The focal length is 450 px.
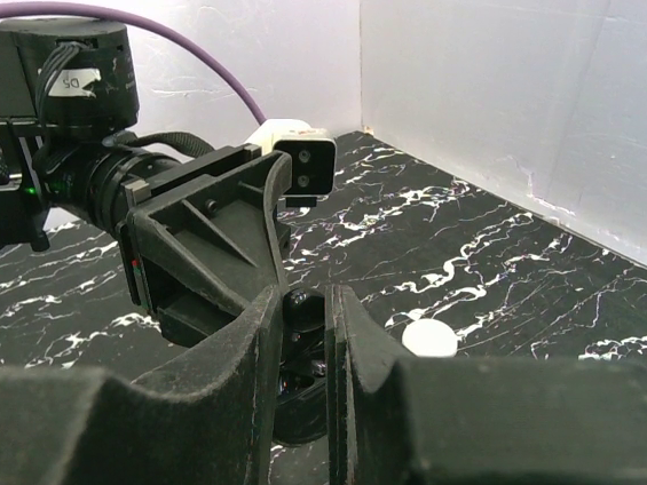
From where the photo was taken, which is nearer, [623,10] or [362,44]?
[623,10]

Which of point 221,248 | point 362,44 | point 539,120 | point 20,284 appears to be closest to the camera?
point 221,248

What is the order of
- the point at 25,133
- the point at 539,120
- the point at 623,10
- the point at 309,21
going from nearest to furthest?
the point at 25,133 < the point at 623,10 < the point at 539,120 < the point at 309,21

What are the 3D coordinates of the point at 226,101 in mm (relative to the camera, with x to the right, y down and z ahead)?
(-155, -225, 717)

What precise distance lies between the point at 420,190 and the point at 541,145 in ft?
0.56

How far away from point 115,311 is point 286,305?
40.0cm

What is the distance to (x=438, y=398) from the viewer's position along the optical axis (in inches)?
1.24

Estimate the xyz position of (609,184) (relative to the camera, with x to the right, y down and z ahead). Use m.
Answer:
(0.347, -0.070, 0.536)

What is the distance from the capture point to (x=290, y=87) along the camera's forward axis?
2.533 feet

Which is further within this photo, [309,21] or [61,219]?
[309,21]

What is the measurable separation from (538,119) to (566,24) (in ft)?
0.38

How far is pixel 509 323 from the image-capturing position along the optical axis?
1.449 ft

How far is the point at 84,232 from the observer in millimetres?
613

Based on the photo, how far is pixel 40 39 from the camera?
217 millimetres

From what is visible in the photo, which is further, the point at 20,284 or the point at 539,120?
the point at 539,120

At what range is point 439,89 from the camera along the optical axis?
2.302 ft

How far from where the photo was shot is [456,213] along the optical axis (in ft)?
1.99

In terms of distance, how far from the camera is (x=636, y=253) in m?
0.52

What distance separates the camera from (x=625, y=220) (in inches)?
20.96

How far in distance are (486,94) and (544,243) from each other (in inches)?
9.23

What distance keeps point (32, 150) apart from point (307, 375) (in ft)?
0.65

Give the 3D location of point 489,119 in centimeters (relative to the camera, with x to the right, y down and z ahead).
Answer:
(24.0, -17.8, 64.5)

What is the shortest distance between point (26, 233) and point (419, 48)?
0.63m
